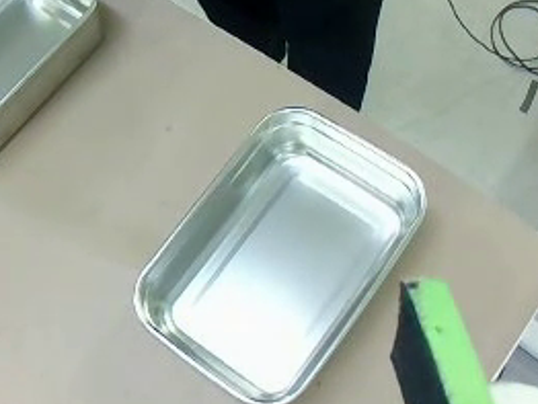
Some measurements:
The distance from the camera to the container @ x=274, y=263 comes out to 50.4 cm.
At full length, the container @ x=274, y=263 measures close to 18.4 cm.
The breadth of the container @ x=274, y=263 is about 12.9 cm.
